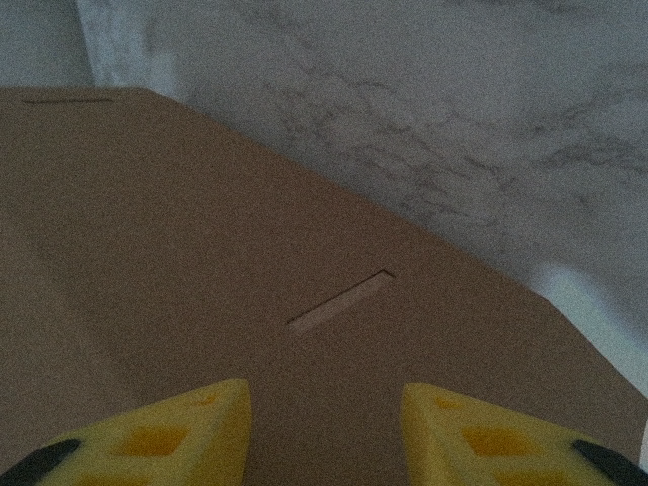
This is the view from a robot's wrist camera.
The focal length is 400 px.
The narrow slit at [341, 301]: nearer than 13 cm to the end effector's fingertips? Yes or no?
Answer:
yes
